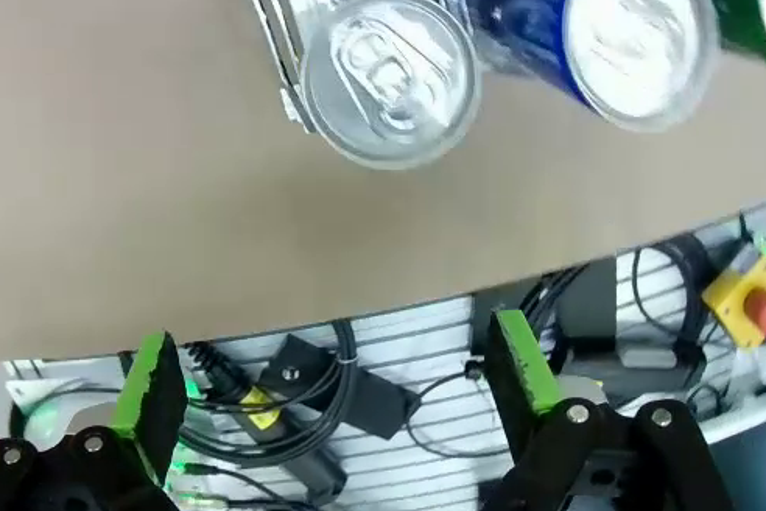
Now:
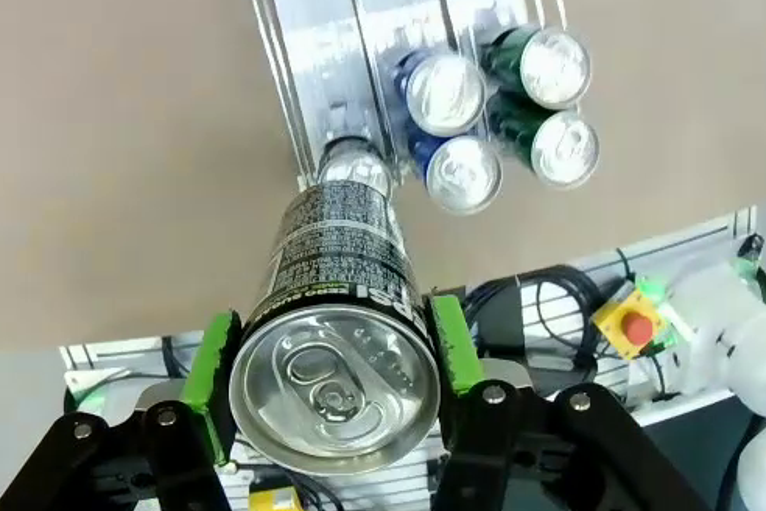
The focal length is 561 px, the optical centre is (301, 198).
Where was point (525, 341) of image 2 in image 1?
[617, 330]
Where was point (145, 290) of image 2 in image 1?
[58, 289]
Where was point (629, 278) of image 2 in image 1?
[747, 238]
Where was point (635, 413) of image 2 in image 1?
[733, 414]
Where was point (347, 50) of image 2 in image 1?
out of view
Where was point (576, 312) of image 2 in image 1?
[680, 287]
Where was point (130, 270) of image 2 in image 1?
[32, 258]
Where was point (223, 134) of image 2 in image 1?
[150, 23]
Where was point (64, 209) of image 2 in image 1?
out of view
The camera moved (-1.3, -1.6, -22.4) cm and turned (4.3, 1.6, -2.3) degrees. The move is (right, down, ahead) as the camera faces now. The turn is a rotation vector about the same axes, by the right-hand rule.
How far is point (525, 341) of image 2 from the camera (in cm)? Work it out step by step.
In image 1: (617, 330)
Lens distortion: too large to triangulate
Estimated depth ≈ 71.4 cm
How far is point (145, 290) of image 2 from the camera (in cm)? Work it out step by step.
In image 1: (58, 289)
Lens distortion: too large to triangulate
Estimated depth ≈ 56.2 cm
